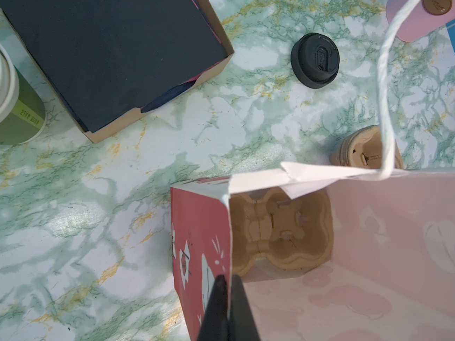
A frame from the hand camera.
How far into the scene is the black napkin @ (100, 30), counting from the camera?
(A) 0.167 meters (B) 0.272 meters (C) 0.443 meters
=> (B)
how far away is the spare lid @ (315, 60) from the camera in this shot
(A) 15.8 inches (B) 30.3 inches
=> (A)
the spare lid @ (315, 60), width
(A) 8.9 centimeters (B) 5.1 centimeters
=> (A)
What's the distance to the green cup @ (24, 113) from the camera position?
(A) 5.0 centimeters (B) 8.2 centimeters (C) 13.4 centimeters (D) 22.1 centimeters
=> (D)
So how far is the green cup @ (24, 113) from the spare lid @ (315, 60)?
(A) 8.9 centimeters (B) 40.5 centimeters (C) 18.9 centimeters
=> (B)
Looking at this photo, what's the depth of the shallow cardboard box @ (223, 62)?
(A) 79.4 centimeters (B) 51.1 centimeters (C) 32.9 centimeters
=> (C)
